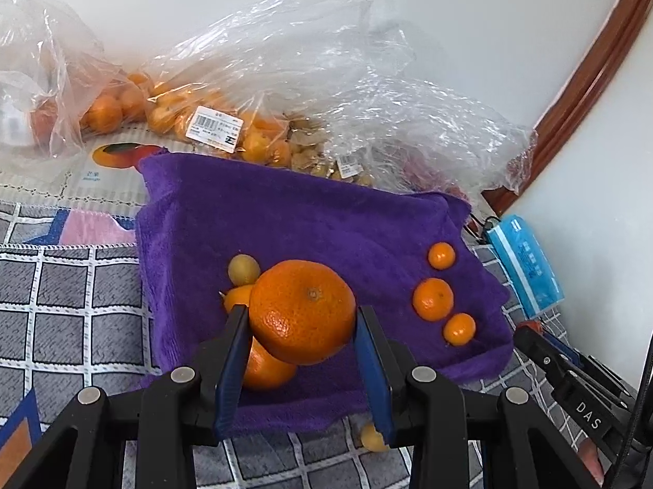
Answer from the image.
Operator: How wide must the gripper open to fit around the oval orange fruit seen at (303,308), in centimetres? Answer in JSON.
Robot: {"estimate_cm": 3.7}
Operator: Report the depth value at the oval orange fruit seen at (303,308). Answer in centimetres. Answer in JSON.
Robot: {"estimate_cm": 10.6}
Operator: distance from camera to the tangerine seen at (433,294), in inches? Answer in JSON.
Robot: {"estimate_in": 10.9}
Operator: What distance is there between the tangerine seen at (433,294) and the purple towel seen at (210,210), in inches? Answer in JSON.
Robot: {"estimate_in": 8.3}
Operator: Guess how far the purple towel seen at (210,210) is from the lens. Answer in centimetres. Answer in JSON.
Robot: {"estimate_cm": 24.7}
